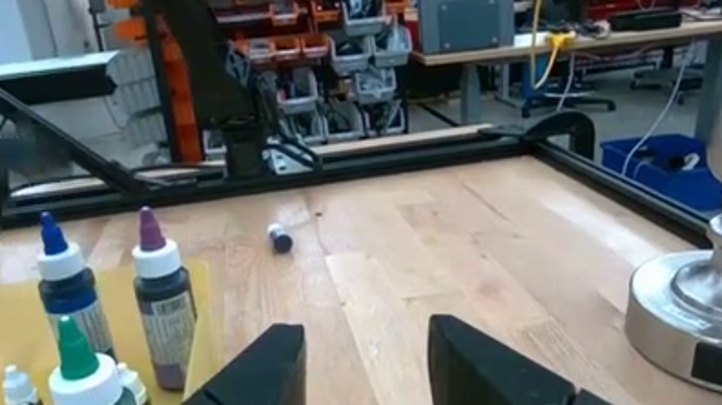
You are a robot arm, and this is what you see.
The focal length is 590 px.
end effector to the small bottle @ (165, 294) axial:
22.1 cm
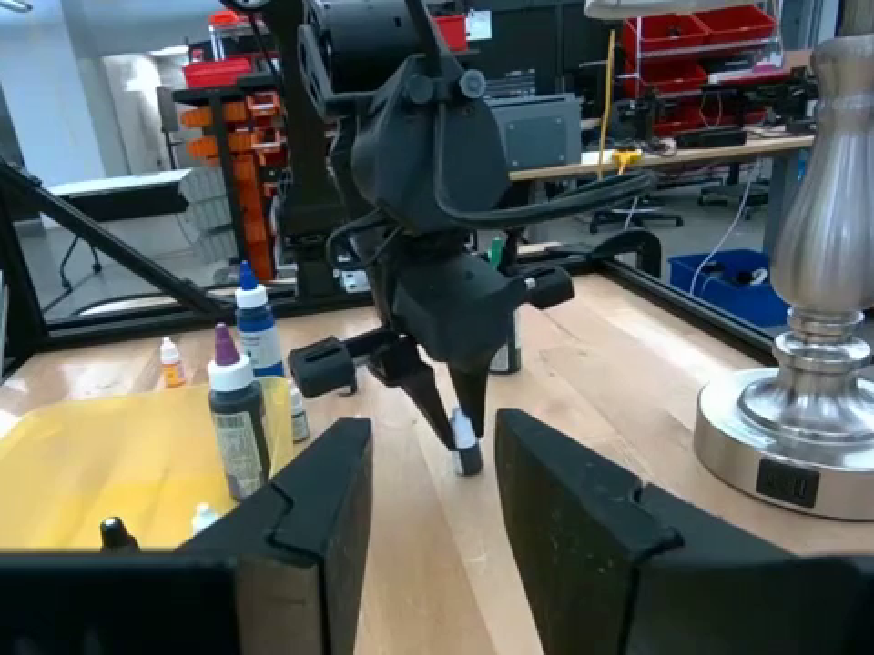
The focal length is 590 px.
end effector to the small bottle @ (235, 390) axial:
22.2 cm
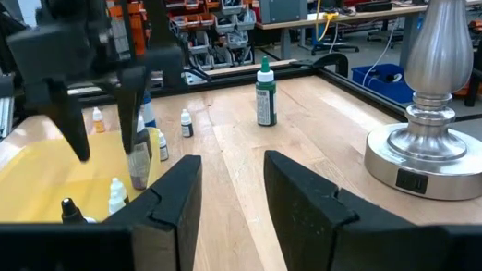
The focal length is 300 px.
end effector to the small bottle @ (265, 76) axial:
39.5 cm
